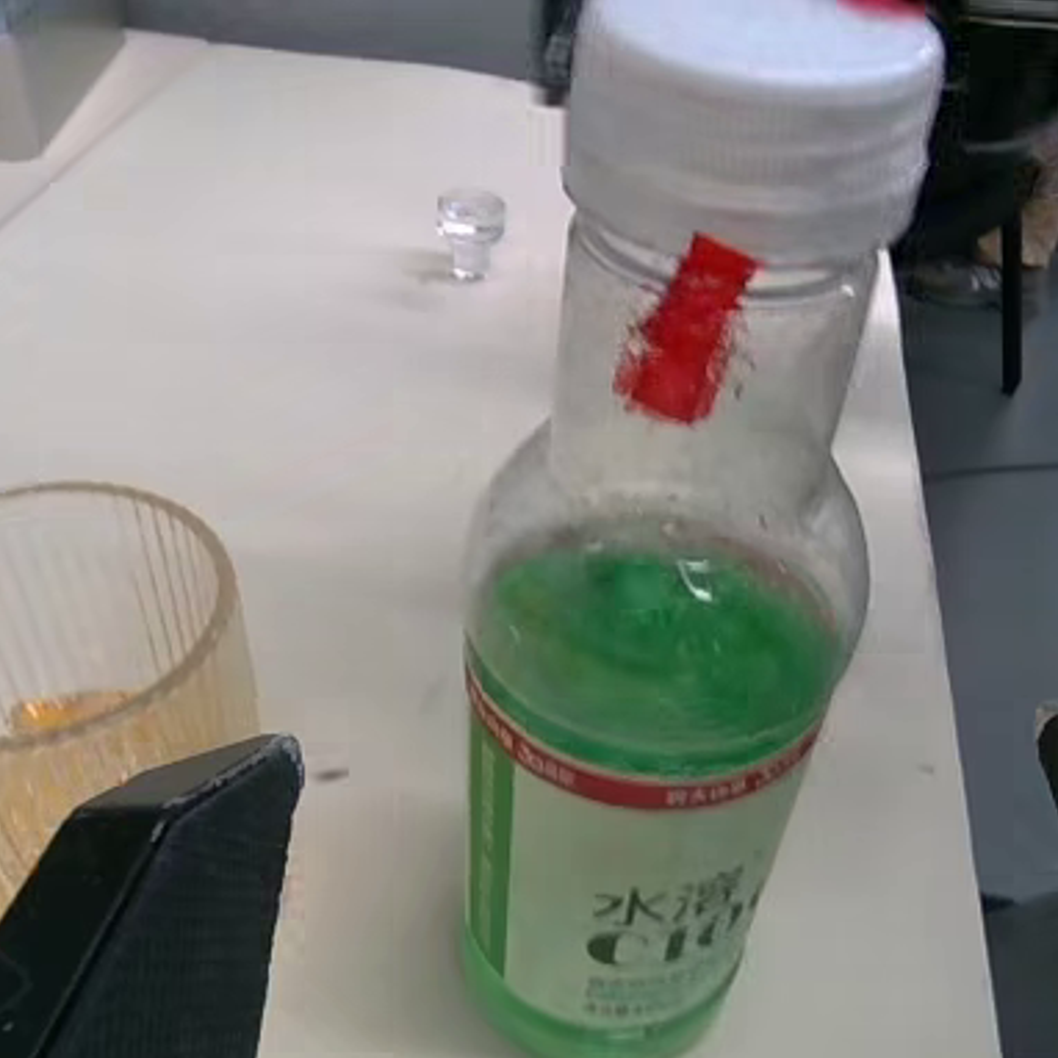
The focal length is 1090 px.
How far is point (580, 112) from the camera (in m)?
0.113
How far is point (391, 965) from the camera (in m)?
0.244
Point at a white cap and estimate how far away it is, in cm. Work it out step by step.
Pixel: (757, 120)
Opposite edges: (566, 126), (929, 126)
Apparent size = 929 - 566 = 363 px
Actual size: about 3.8 cm
Depth = focal length * actual size / apparent size = 1090 * 3.8 / 363 = 11.4 cm
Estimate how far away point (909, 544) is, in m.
0.356
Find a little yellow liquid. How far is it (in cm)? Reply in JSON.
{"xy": [641, 660], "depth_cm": 15.3}
